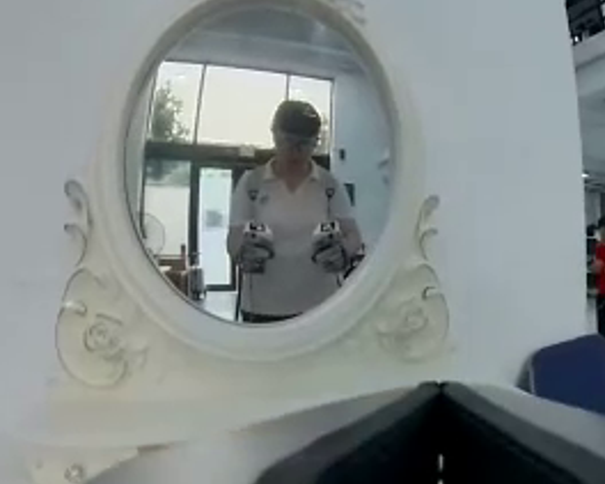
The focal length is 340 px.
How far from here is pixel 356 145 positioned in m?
0.60

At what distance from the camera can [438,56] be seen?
598 mm

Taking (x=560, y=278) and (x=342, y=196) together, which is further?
(x=560, y=278)

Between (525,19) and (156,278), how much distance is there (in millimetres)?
1001

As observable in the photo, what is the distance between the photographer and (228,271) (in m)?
0.58

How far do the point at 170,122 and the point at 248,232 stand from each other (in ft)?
0.71

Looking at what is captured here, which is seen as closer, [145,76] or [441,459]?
[441,459]

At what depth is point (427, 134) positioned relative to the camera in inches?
23.50

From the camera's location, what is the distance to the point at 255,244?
1.940 ft

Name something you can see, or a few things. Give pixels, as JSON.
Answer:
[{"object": "oval mirror", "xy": [283, 186]}]

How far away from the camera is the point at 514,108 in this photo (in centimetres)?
64.7

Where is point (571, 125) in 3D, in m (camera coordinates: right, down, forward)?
(0.699, -0.317, 0.697)

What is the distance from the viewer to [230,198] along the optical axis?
586 mm

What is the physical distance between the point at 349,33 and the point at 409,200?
0.33m

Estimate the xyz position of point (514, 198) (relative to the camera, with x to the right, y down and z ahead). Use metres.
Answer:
(0.453, -0.092, 0.649)

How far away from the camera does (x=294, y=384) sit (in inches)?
22.25

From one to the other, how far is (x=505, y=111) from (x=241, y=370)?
2.401 ft

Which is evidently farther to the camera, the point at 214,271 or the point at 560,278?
the point at 560,278
